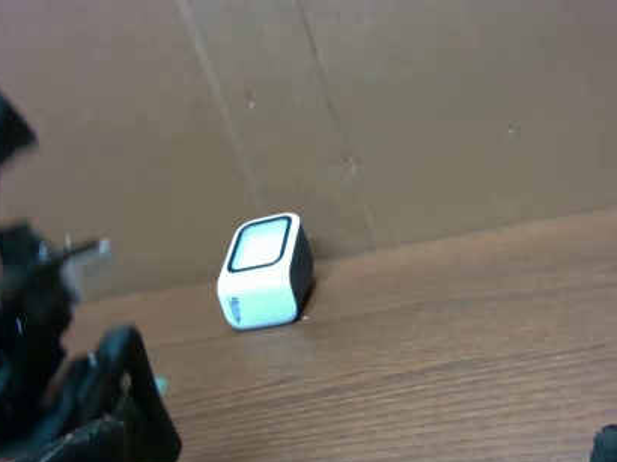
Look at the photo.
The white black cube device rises 87 mm from the work surface.
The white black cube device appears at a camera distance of 526 mm.
